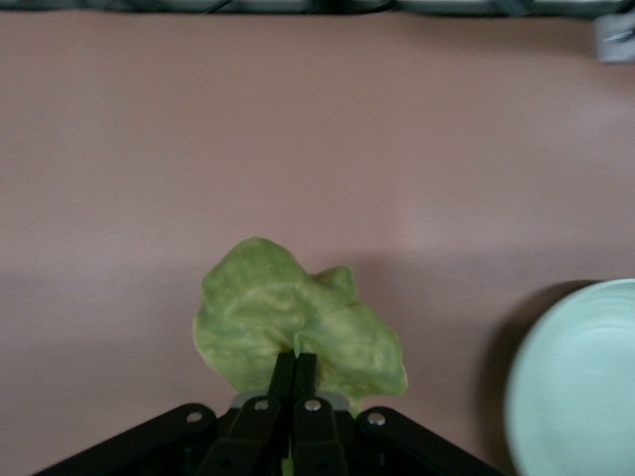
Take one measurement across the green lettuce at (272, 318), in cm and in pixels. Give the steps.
True size ≈ 8.7 cm
Endpoints: (201, 305), (398, 341)
Size in the image = √((398 − 201)² + (341 − 305)²) = 200 px
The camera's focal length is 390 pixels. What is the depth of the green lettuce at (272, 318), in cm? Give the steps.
Depth = focal length × true size ÷ size in the image = 390 × 8.7 ÷ 200 = 17.0 cm
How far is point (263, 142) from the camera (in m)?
0.32
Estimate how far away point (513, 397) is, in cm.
30.0
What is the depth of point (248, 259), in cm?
17.0
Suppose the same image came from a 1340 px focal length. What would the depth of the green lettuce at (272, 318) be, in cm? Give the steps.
Depth = focal length × true size ÷ size in the image = 1340 × 8.7 ÷ 200 = 58.3 cm
